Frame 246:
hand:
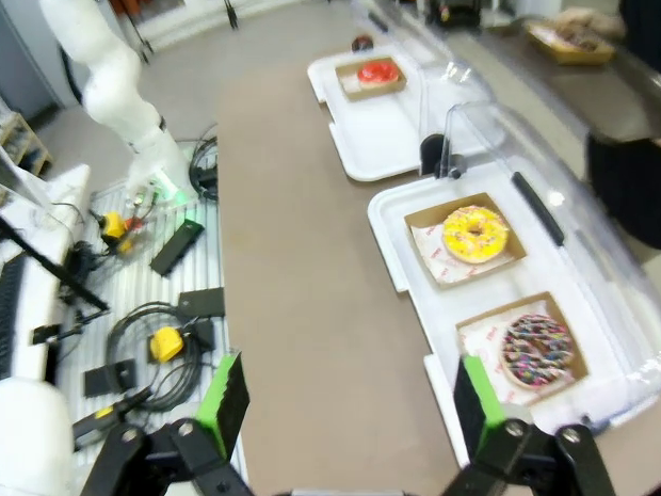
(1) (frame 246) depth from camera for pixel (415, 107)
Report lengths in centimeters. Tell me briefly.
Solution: Close to 75.8 cm.
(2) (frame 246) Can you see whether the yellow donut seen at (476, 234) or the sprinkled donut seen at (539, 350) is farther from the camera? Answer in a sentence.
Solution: The farther one is the yellow donut.
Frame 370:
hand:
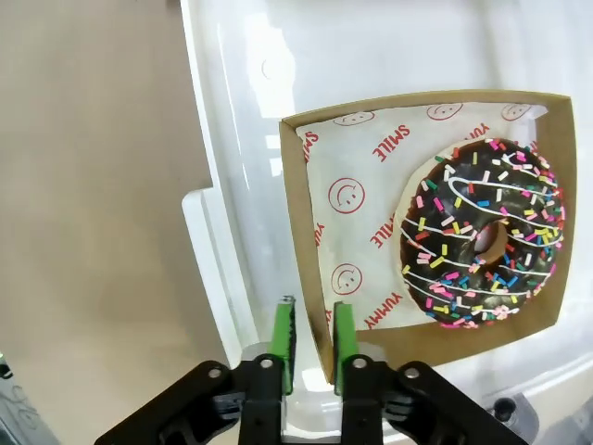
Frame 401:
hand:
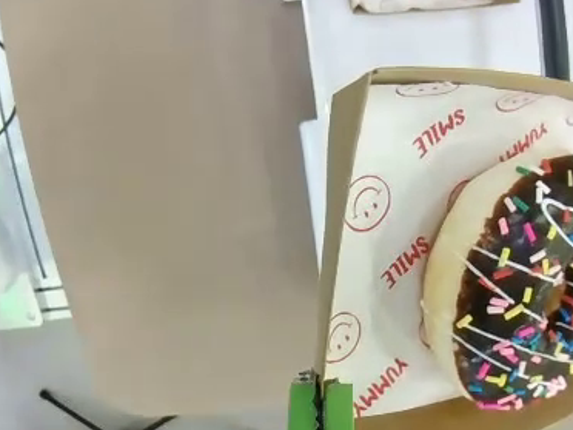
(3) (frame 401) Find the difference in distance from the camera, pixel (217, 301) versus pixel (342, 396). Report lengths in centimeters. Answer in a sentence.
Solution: Pixel (217, 301) sits 40.1 cm further back.
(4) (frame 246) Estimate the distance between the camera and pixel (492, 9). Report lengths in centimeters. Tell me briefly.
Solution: Depth: 271.3 cm.
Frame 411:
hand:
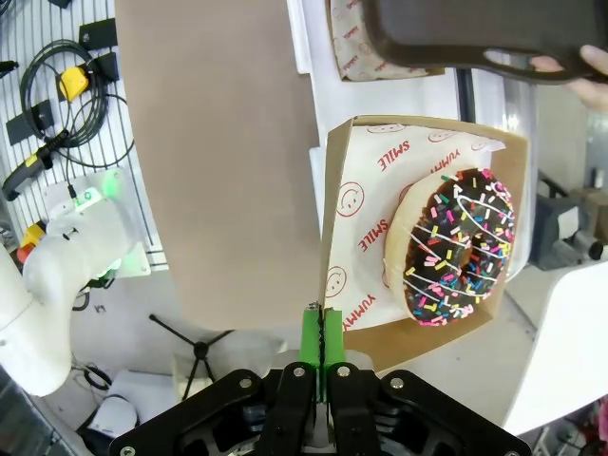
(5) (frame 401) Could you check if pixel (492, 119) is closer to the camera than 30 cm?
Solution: yes
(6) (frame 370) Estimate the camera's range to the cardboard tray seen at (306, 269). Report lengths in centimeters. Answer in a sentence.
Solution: I'd say 14.9 cm.
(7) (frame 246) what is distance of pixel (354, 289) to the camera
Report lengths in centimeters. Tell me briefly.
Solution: Estimated at 55.3 cm.
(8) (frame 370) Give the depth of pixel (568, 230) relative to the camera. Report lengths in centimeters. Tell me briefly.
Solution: Roughly 13.3 cm.
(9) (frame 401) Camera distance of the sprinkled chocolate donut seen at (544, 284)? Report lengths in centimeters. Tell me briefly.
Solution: Estimated at 16.7 cm.
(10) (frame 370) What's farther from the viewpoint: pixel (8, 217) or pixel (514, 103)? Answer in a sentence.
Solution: It's pixel (8, 217).
